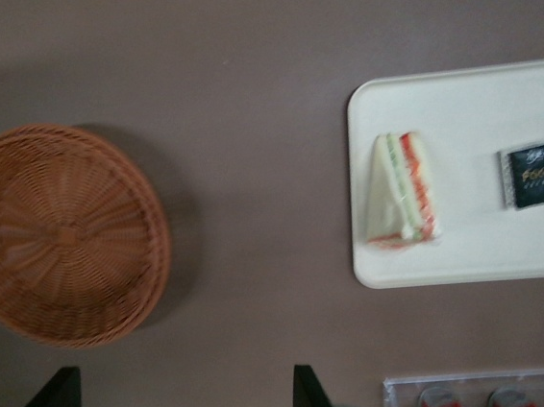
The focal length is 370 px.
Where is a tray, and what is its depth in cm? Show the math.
Pixel: (467, 254)
Opposite edges: (444, 72), (453, 283)
Apparent size = √((453 − 444)² + (283 − 72)²) = 211 px
True size ≈ 27.0 cm
Depth = focal length × true size / apparent size = 370 × 27.0 / 211 = 47.3 cm
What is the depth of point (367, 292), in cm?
50.9
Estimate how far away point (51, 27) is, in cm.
46.2
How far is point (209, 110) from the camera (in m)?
0.47
